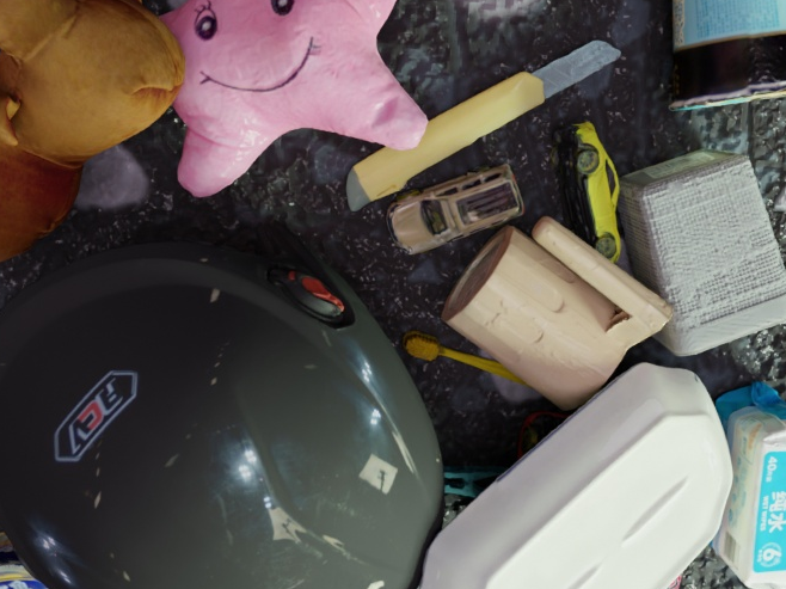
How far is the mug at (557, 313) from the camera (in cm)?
71.6
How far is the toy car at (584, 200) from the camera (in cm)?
73.8
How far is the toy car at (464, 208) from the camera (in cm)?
72.7
